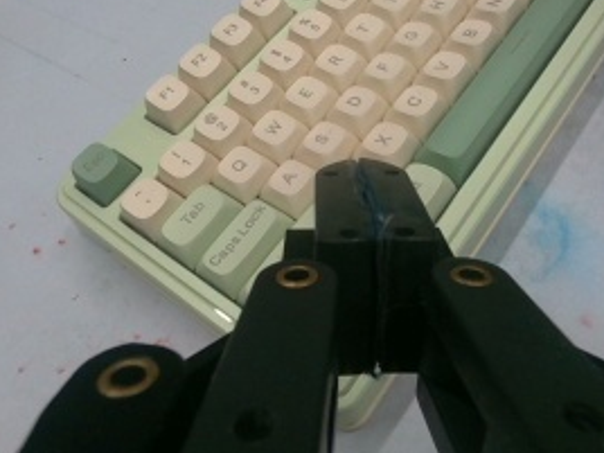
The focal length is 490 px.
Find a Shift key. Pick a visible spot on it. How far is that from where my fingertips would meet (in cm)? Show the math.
Where the fingertips would meet: at (353, 213), depth ≈ 10.8 cm
Shift key: at (233, 258), depth ≈ 15.2 cm
Ahead = object depth - fingertip depth = 15.2 - 10.8 = 4.4 cm
Right of the fingertips ≈ -3.5 cm
Down from the fingertips ≈ 1.2 cm
Straight-line distance = sqrt(ahead^2 + right^2 + down^2) = sqrt(4.4^2 + (-3.5)^2 + 1.2^2) = 5.7 cm
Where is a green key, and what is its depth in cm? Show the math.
Pixel: (104, 172)
Edges: (85, 194), (116, 153)
Size in the image = sqrt((116 - 85)^2 + (194 - 153)^2) = 51 px
True size ≈ 1.9 cm
Distance = focal length * true size / size in the image = 490 * 1.9 / 51 = 18.3 cm
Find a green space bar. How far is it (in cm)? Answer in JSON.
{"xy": [451, 149], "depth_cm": 15.7}
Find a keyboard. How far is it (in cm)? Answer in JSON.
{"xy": [415, 66], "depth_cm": 18.2}
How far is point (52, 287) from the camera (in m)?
0.201
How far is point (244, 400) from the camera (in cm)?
5.6
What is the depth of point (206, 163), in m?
0.172
